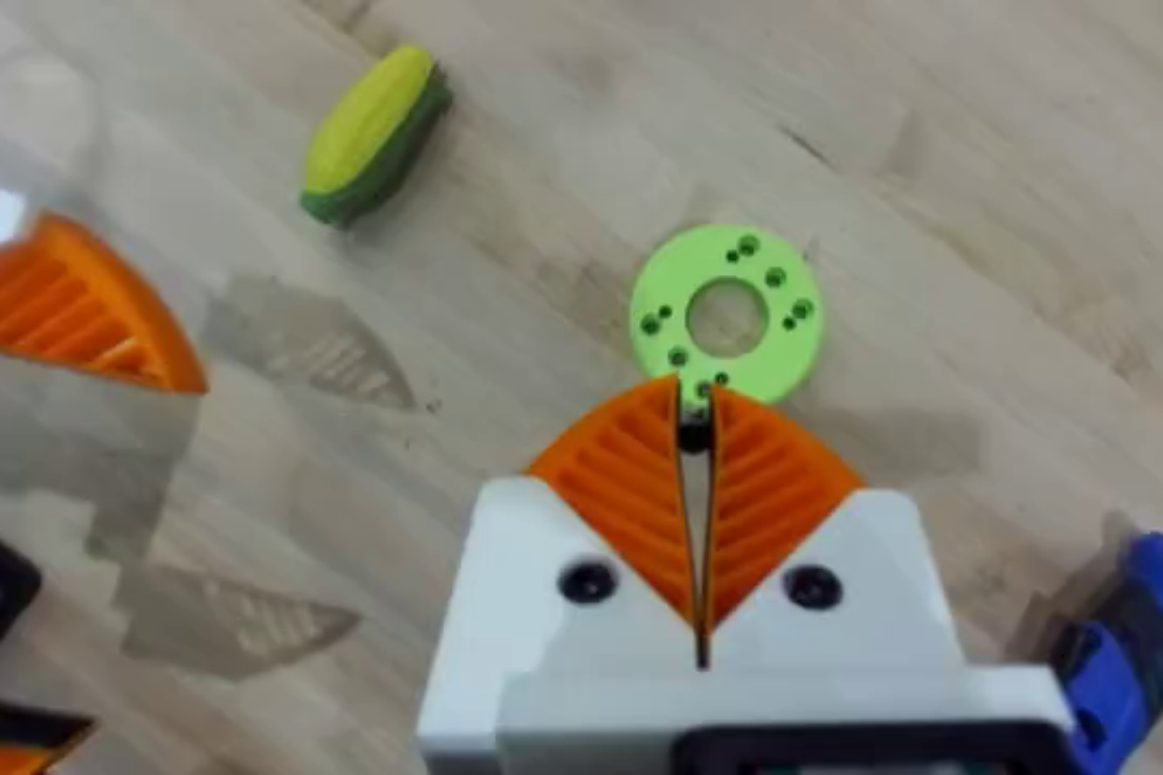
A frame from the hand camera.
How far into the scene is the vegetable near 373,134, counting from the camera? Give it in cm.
About 34.7 centimetres from the camera.
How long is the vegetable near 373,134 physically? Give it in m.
Roughly 0.087 metres.
